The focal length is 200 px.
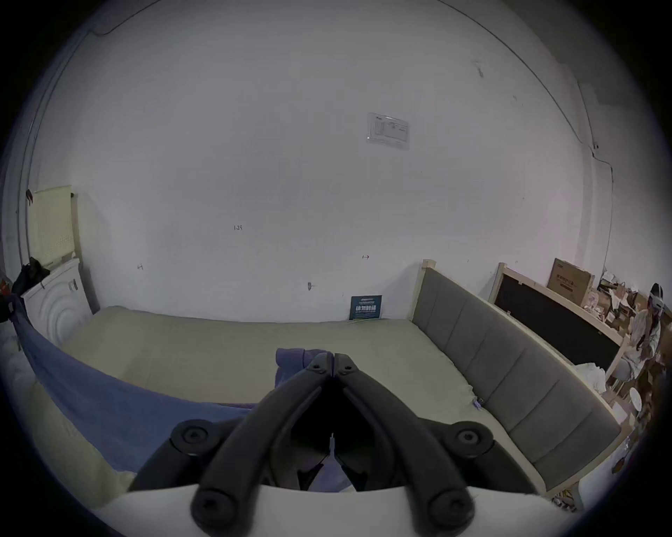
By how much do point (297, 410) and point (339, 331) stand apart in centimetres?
88.7

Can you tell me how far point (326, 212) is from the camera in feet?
2.818

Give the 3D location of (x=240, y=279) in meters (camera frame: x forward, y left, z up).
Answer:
(0.877, 0.453, -0.051)

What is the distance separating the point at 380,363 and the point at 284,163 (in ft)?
2.991

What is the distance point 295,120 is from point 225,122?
32.0cm

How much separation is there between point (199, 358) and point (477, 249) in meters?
1.636

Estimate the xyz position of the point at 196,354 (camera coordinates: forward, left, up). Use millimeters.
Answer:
(628, 566, -348)

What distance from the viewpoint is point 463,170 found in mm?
903

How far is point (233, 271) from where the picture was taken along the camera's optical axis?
0.858 m

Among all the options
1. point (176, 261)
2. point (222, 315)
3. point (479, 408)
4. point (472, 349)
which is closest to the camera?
point (479, 408)

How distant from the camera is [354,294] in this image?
3.351ft

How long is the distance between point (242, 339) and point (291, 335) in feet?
0.737

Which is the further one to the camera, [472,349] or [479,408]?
[472,349]

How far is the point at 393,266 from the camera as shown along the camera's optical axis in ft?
3.322

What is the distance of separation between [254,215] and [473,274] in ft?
4.529

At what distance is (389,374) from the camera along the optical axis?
25.81 inches

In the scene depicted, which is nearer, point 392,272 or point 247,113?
point 247,113

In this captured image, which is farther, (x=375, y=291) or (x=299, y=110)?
(x=375, y=291)

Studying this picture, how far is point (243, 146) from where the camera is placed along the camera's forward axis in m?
0.689

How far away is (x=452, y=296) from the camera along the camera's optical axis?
0.752m

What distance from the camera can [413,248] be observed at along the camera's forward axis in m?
1.001

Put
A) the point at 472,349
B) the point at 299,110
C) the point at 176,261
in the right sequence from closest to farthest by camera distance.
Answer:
the point at 472,349 → the point at 299,110 → the point at 176,261

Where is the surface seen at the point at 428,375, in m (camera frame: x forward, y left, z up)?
(0.625, -0.346, -0.400)
